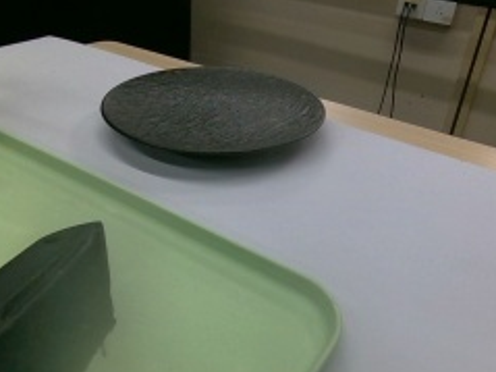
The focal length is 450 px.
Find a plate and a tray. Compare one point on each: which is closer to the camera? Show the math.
Plate: at (210, 113), depth ≈ 44.7 cm
Tray: at (50, 219), depth ≈ 29.4 cm
Comparison: 29.4 < 44.7
Answer: tray
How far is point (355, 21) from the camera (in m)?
1.48
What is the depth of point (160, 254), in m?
0.28
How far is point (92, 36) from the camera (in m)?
1.13
